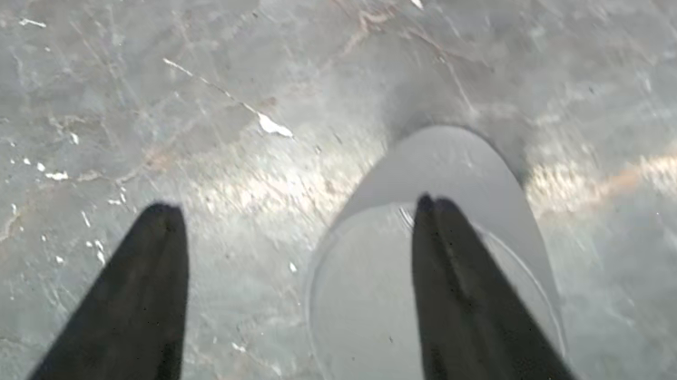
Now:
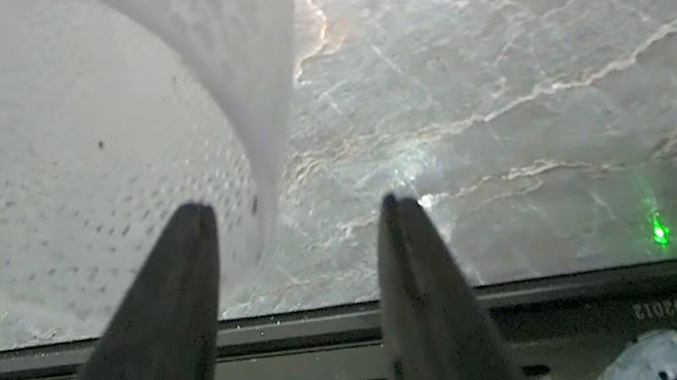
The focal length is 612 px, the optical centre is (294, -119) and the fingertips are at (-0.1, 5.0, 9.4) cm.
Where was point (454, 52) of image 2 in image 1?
[617, 360]
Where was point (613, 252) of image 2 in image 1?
out of view
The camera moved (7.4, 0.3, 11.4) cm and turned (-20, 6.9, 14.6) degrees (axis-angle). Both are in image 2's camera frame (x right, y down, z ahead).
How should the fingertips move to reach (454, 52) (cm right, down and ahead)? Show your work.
In image 1: (617, 360)
Lens distortion: small
Without the rotation = (617, 360) rotated by (20, -6.9, -14.6) degrees = (551, 2)
Shift in x = 551 - 454 = 97 px
Pixels from centre = 551 - 294 = 257 px
Depth = (focal length * move right - pixels from centre * move ahead) / shift = (612 * 7.4 - 257 * 11.4) / 97 = (4528.8 - 2929.8) / 97 = 1599 / 97 = 16.5 cm
Right of the camera ~ 4.3 cm
Down from the camera ~ 4.3 cm
From the fingertips = (right, down, depth) - fingertips = (4.3, 4.3, 16.5) - (-0.1, 5.0, 9.4) = (4.4, -0.7, 7.1) cm
Would the fingertips close on that exact spot? no
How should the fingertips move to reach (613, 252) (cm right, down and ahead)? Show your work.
In image 1: out of view, so can't triangulate
Depth by eye ~ 19.1 cm
Right of the camera ~ 10.0 cm
Down from the camera ~ 10.9 cm
From the fingertips = (right, down, depth) - fingertips = (10.0, 10.9, 19.1) - (-0.1, 5.0, 9.4) = (10.1, 5.9, 9.7) cm
Would the fingertips close on that exact spot? no
